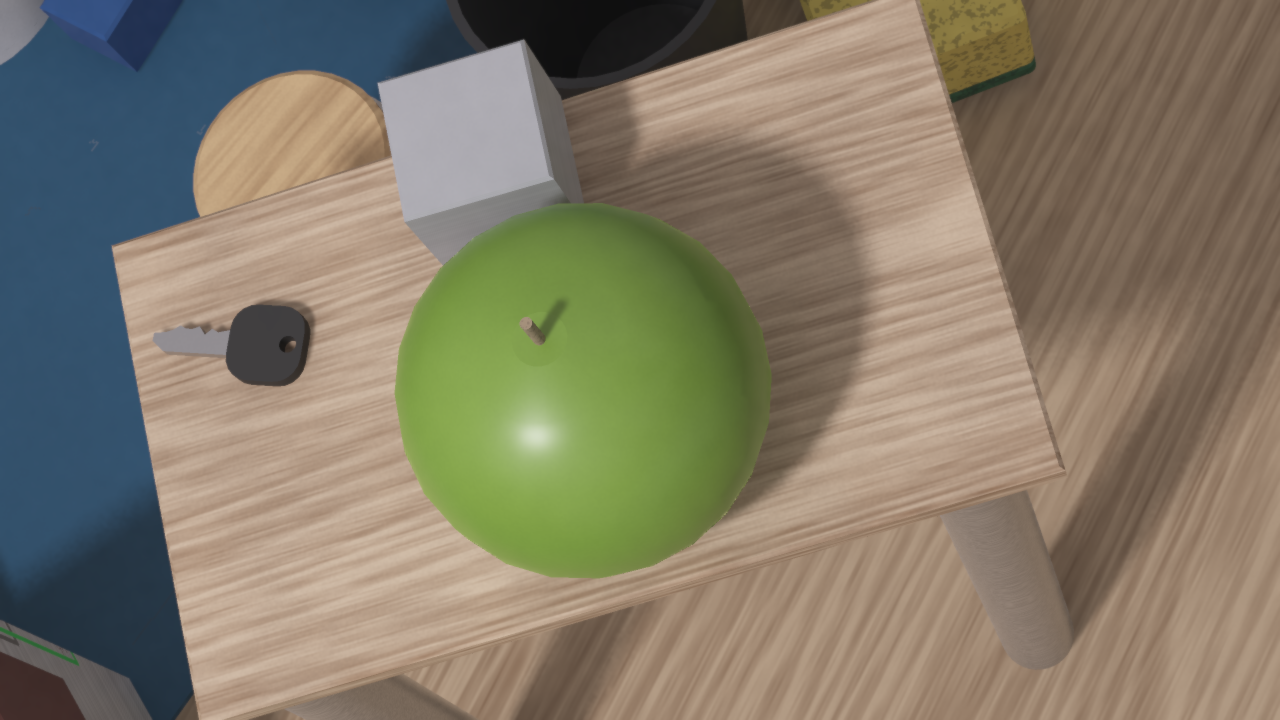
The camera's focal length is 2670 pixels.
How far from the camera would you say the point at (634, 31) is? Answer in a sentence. It's 0.832 m away.
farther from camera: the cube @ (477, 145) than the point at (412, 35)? no
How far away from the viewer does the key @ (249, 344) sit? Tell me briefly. Approximately 0.605 m.
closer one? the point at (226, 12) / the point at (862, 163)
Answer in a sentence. The point at (862, 163) is closest.
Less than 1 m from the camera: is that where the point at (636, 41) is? yes
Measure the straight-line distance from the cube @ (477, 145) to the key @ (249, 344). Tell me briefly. Close to 0.075 m.
